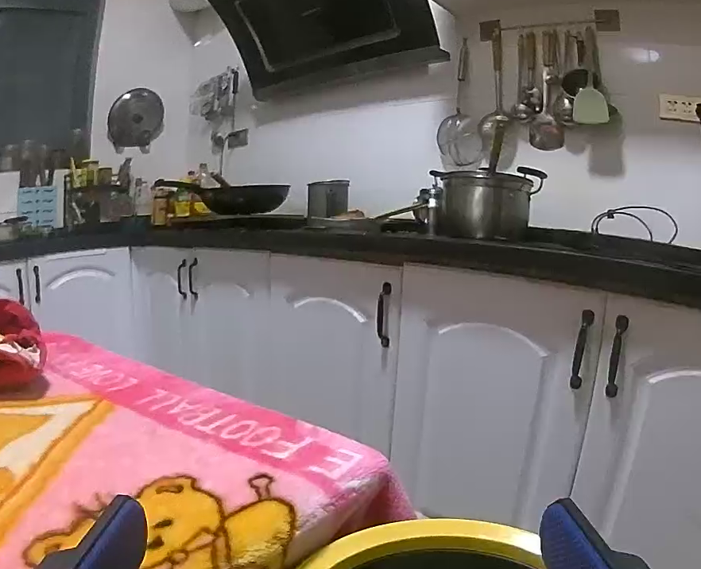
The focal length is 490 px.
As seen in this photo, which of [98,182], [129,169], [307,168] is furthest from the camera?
[129,169]

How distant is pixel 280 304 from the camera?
3.861ft

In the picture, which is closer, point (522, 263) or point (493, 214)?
point (522, 263)

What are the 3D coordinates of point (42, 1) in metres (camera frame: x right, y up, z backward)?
(-1.517, 1.534, -1.808)

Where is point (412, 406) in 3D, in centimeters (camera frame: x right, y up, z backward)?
(12.2, -23.8, -93.6)

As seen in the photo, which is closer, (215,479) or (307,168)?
(215,479)

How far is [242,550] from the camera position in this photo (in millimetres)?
283

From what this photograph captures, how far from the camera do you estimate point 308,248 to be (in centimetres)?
108.5

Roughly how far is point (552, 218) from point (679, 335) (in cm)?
71.1

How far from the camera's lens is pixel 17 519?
0.885 feet

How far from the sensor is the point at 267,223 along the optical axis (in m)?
1.516

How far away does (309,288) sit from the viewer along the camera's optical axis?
1.104 metres

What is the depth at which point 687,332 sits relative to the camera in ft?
1.924

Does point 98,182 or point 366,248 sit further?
point 98,182

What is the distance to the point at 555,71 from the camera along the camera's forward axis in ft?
3.902

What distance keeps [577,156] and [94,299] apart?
5.388 ft

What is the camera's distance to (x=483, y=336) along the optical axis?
82.2 centimetres

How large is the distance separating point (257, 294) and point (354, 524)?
0.905 metres

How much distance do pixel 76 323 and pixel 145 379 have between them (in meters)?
1.189

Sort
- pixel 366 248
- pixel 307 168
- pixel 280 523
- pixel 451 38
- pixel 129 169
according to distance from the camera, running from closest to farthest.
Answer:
pixel 280 523 < pixel 366 248 < pixel 451 38 < pixel 307 168 < pixel 129 169

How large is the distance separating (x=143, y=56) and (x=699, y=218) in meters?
2.471

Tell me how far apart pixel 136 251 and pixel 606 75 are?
165.5cm

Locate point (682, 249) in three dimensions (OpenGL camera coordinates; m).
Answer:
(0.805, 0.119, -0.994)
